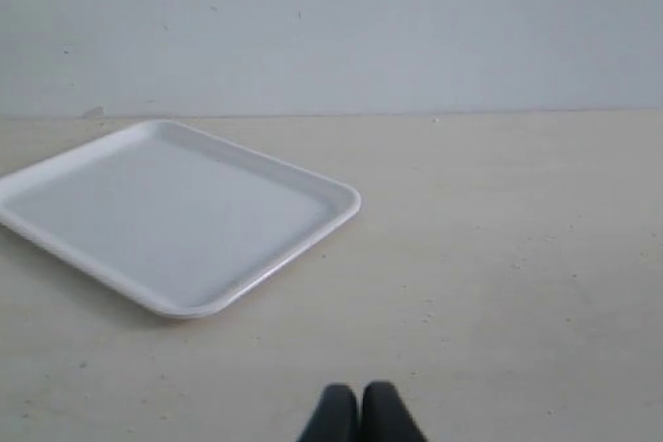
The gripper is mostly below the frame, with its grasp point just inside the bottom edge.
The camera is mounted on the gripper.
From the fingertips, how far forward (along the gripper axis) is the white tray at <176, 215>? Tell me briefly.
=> About 38.2 centimeters, forward only.
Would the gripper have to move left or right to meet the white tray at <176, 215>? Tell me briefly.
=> Left, I think.
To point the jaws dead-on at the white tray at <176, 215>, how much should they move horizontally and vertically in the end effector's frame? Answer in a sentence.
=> Move 14.1 centimeters to the left and 7.3 centimeters down.
